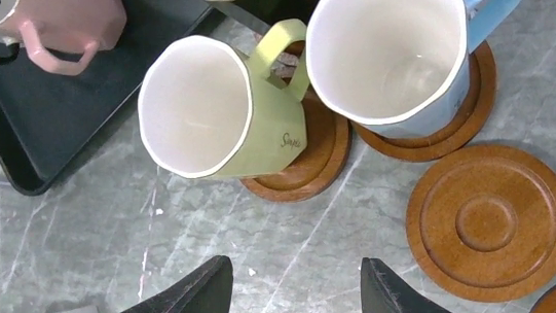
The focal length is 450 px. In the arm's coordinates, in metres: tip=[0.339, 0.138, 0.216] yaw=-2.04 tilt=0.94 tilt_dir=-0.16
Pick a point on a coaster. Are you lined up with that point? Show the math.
Coaster: at (491, 216)
Spot straight below the gripper: (409, 236)
Gap right in the picture ~ 0.057 m
Gap up in the picture ~ 0.014 m
Picture right, in the arm's axes = (cos(yaw), sin(yaw)) = (cos(-2.04), sin(-2.04)) = (-0.452, -0.892)
Picture up, in the arm's axes = (-sin(yaw), cos(yaw)) = (0.892, -0.452)
Move = gap right * picture right + gap up * picture up = 0.057 * (-0.452, -0.892) + 0.014 * (0.892, -0.452) = (-0.013, -0.057) m
Target = tip + move = (0.339, 0.138) + (-0.013, -0.057) = (0.326, 0.081) m
Length of the move = sqrt((-0.013)**2 + (-0.057)**2) = 0.058 m
Lined up (within 0.02 m)? 0.058 >= 0.02, so no
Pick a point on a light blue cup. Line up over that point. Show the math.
Light blue cup: at (400, 24)
Spot straight below the gripper: (409, 236)
Gap right in the picture ~ 0.007 m (measured parallel to the ground, though from here the point appears left of the landing spot)
Gap up in the picture ~ 0.132 m
Picture right, in the arm's axes = (cos(yaw), sin(yaw)) = (cos(-2.04), sin(-2.04)) = (-0.452, -0.892)
Picture up, in the arm's axes = (-sin(yaw), cos(yaw)) = (0.892, -0.452)
Move = gap right * picture right + gap up * picture up = 0.007 * (-0.452, -0.892) + 0.132 * (0.892, -0.452) = (0.115, -0.066) m
Target = tip + move = (0.339, 0.138) + (0.115, -0.066) = (0.454, 0.072) m
Length of the move = sqrt(0.115**2 + (-0.066)**2) = 0.133 m
Lined up already (within 0.02 m)? 0.133 >= 0.02, so no
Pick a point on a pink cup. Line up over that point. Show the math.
Pink cup: at (59, 11)
Spot straight below the gripper: (409, 236)
Gap right in the picture ~ -0.278 m
Gap up in the picture ~ 0.186 m
Picture right, in the arm's axes = (cos(yaw), sin(yaw)) = (cos(-2.04), sin(-2.04)) = (-0.452, -0.892)
Picture up, in the arm's axes = (-sin(yaw), cos(yaw)) = (0.892, -0.452)
Move = gap right * picture right + gap up * picture up = -0.278 * (-0.452, -0.892) + 0.186 * (0.892, -0.452) = (0.292, 0.164) m
Target = tip + move = (0.339, 0.138) + (0.292, 0.164) = (0.631, 0.302) m
Length of the move = sqrt(0.292**2 + 0.164**2) = 0.335 m
Lined up already (within 0.02 m)? 0.335 >= 0.02, so no
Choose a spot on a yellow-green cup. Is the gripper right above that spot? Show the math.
Yellow-green cup: at (222, 114)
Spot straight below the gripper: (409, 236)
Gap right in the picture ~ -0.122 m
Gap up in the picture ~ 0.087 m
Picture right, in the arm's axes = (cos(yaw), sin(yaw)) = (cos(-2.04), sin(-2.04)) = (-0.452, -0.892)
Picture up, in the arm's axes = (-sin(yaw), cos(yaw)) = (0.892, -0.452)
Move = gap right * picture right + gap up * picture up = -0.122 * (-0.452, -0.892) + 0.087 * (0.892, -0.452) = (0.133, 0.070) m
Target = tip + move = (0.339, 0.138) + (0.133, 0.070) = (0.472, 0.208) m
Length of the move = sqrt(0.133**2 + 0.070**2) = 0.150 m
Lined up (within 0.02 m)? 0.150 >= 0.02, so no
